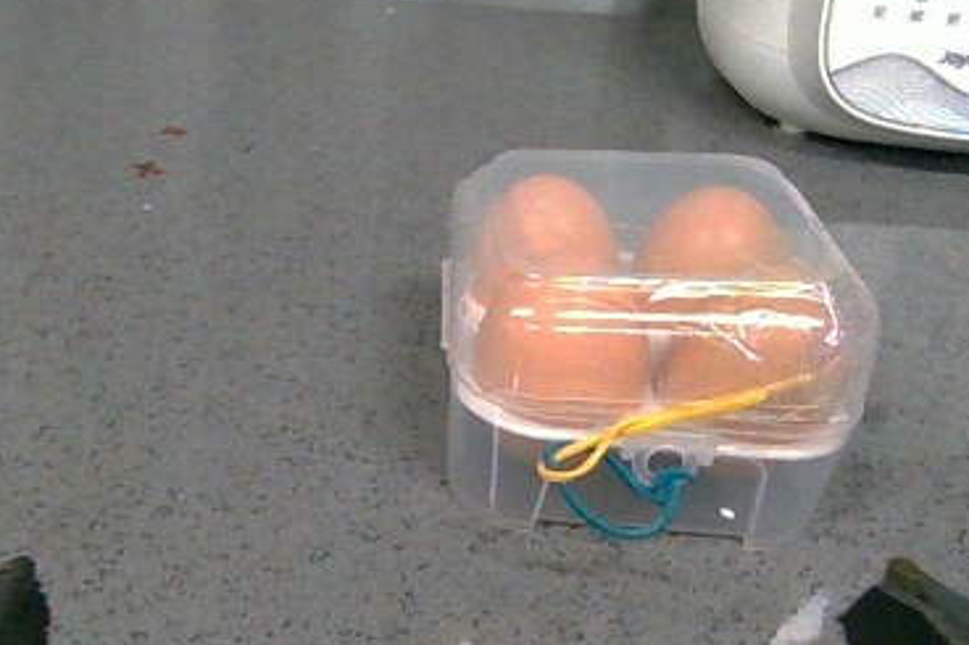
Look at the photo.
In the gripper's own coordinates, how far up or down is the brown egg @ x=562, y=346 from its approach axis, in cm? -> You'd move 4.3 cm down.
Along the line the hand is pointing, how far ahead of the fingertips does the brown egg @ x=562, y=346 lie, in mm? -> 131 mm.
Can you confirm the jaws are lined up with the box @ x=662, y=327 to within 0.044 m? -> No.
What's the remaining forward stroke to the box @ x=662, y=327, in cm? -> 13.8 cm forward.
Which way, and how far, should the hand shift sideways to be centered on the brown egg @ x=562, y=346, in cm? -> 3.8 cm right or so.
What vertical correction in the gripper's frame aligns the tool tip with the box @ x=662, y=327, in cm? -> It's 4.2 cm down in the gripper's frame.
